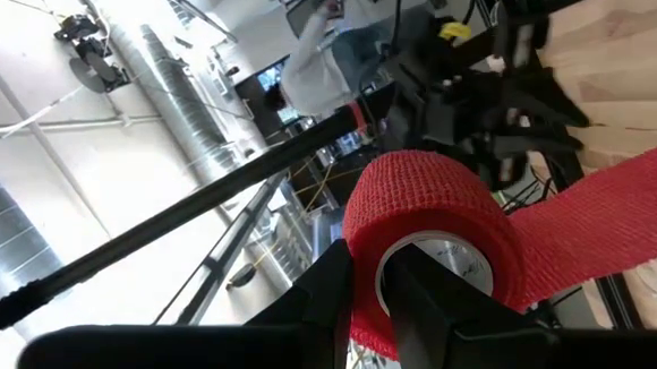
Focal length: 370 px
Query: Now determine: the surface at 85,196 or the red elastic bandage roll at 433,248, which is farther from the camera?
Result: The surface at 85,196 is further.
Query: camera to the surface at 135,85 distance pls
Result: The surface at 135,85 sits about 406.5 cm away.
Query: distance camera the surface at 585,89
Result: 53.4 cm, roughly.
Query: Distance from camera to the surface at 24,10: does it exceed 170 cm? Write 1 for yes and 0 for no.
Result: 1
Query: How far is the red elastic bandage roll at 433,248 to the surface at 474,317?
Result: Estimated: 3.7 cm.
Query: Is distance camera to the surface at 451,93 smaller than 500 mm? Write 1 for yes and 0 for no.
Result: 1
